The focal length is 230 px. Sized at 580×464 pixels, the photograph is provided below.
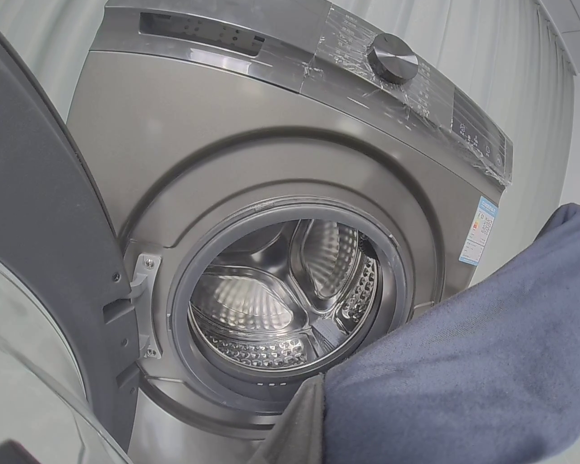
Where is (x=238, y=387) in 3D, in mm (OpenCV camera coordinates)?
(-87, 235, 314)

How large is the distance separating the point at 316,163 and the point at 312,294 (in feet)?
1.45

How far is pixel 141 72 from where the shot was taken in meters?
0.18

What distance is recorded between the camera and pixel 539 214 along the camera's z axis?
1205 millimetres

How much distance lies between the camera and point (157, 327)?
9.61 inches

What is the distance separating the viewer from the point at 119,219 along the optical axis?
0.21 meters

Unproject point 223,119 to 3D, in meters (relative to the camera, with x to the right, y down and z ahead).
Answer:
(-0.063, -0.103, 0.206)

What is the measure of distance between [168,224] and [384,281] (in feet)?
0.96

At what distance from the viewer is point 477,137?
0.857 feet

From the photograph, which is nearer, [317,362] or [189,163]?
[189,163]

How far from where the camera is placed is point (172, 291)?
23.4cm

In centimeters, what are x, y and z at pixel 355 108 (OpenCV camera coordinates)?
(6.4, -13.0, 22.3)

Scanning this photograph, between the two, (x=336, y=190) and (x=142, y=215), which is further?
(x=336, y=190)

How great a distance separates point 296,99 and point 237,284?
1.496ft

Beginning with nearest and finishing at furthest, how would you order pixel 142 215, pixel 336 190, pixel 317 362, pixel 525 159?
pixel 142 215, pixel 336 190, pixel 317 362, pixel 525 159

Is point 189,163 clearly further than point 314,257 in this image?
No

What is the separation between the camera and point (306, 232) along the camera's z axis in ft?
1.85

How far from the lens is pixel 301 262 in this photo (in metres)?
0.58

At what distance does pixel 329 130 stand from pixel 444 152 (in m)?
0.16

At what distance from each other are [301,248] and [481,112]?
1.503 ft

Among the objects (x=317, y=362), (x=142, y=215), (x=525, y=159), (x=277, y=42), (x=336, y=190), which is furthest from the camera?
(x=525, y=159)

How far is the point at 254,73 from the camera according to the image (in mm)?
198

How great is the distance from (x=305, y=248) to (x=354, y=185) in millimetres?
334
